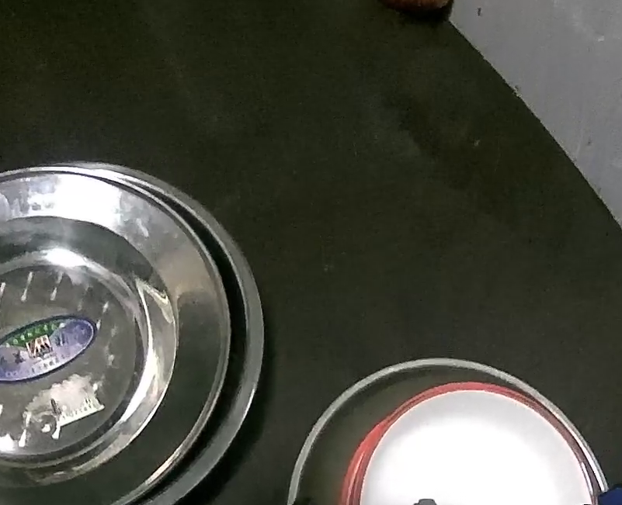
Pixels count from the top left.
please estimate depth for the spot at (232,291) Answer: about 0.232 meters
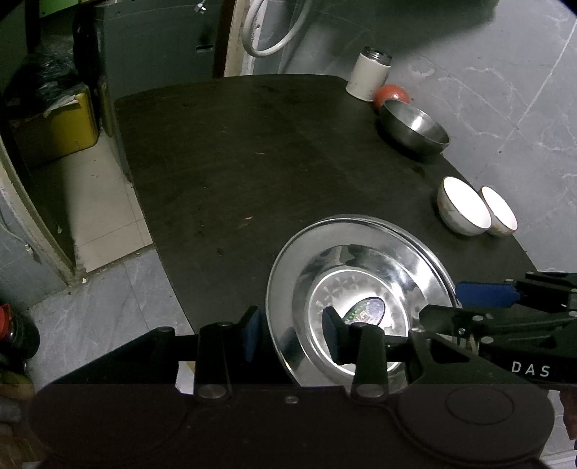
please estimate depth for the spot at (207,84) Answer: about 0.370 meters
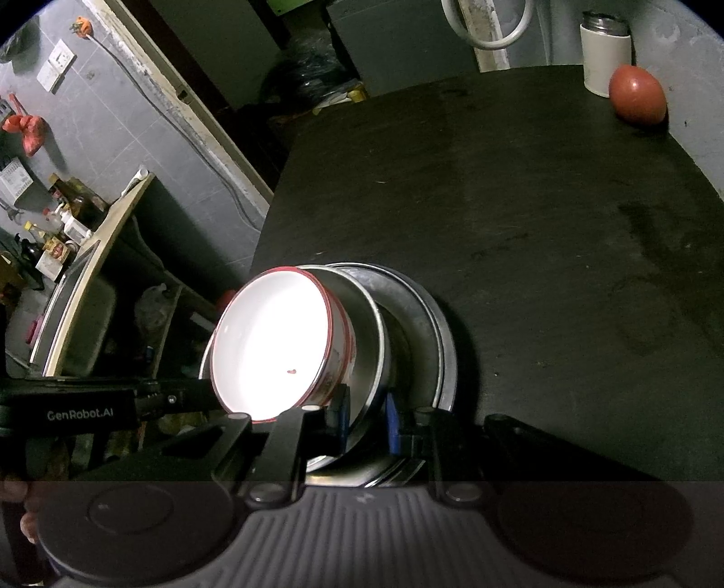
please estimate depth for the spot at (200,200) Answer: about 0.928 meters
